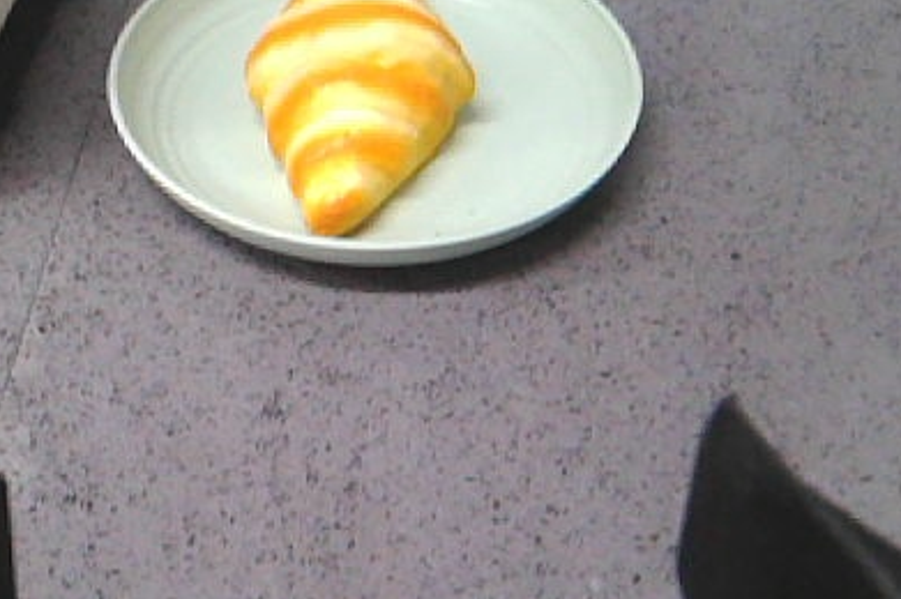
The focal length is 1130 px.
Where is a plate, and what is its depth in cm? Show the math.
Position in the image: (547, 125)
Opposite edges: (109, 95), (641, 95)
Apparent size = 641 − 109 = 532 px
Physical size ≈ 19.3 cm
Depth = focal length × physical size ÷ apparent size = 1130 × 19.3 ÷ 532 = 41.0 cm
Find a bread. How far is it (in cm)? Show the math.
Position in the image: (362, 81)
Opposite edges: (270, 141), (443, 26)
Apparent size = √((443 − 270)² + (141 − 26)²) = 208 px
Physical size ≈ 7.4 cm
Depth = focal length × physical size ÷ apparent size = 1130 × 7.4 ÷ 208 = 40.2 cm
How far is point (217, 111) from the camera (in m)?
0.441
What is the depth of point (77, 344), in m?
0.366
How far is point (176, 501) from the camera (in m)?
0.324
